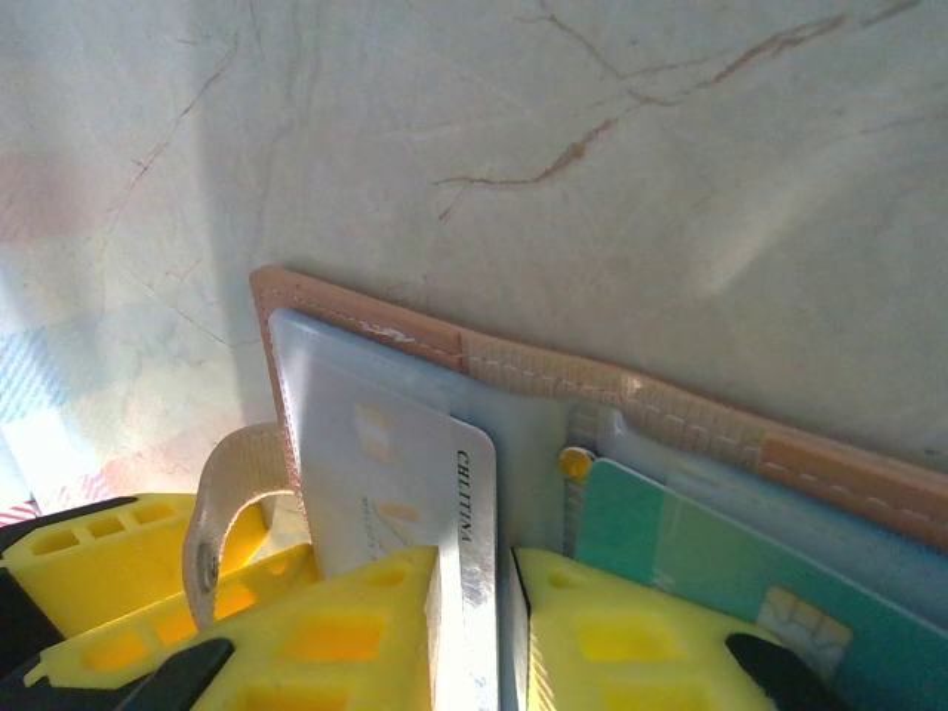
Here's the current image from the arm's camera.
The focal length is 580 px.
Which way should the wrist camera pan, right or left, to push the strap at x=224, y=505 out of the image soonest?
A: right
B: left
A

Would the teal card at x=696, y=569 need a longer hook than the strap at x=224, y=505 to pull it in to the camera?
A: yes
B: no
B

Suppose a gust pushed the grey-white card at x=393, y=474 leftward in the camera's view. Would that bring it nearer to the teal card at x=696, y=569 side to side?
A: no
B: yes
A

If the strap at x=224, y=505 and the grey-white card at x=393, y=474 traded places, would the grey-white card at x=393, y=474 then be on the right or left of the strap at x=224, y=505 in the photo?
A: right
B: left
B

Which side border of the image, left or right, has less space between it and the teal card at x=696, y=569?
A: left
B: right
B

